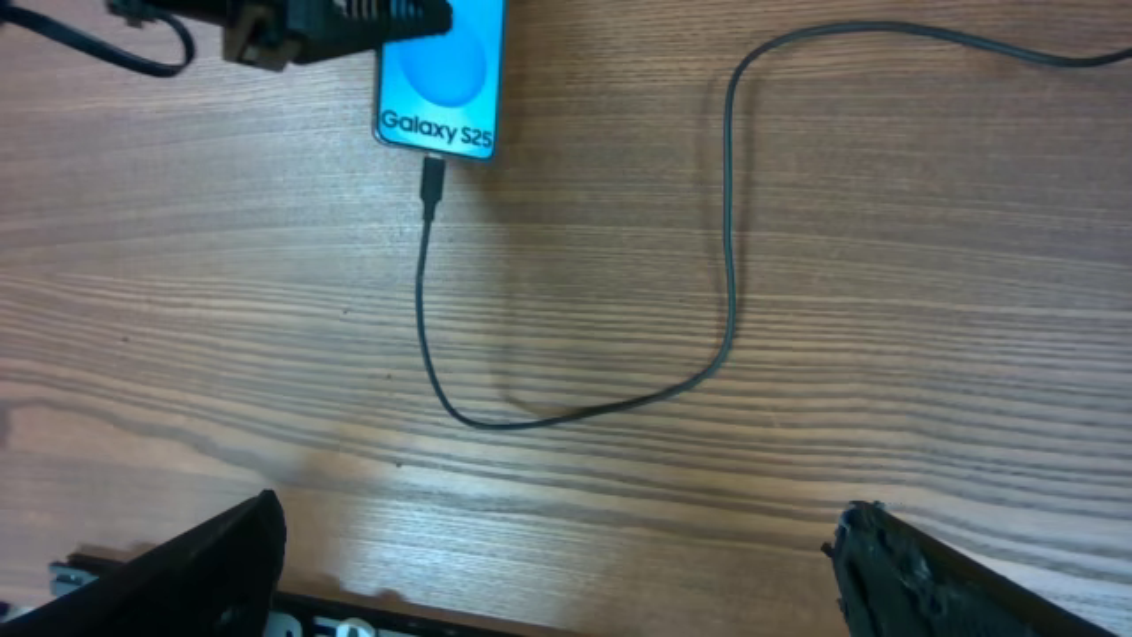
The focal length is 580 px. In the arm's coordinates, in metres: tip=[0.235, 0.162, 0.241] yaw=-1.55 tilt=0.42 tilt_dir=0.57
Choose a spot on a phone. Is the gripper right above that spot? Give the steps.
Phone: pixel (443, 69)
Going straight down, the gripper lands at: (658, 345)
Offset right in the image ≈ -0.115 m
Offset up in the image ≈ 0.151 m
Image right, in the arm's axes = (cos(yaw), sin(yaw)) = (cos(-1.55), sin(-1.55)) = (0.021, -1.000)
Image up, in the arm's axes = (-sin(yaw), cos(yaw)) = (1.000, 0.021)
Move = offset right × image right + offset up × image up = -0.115 × (0.021, -1.000) + 0.151 × (1.000, 0.021) = (0.149, 0.118) m
New position = tip + move = (0.235, 0.162) + (0.149, 0.118) = (0.384, 0.280) m
Distance to move = √(0.149² + 0.118²) = 0.190 m
Lined up (within 0.02 m)? 0.190 ≥ 0.02, so no
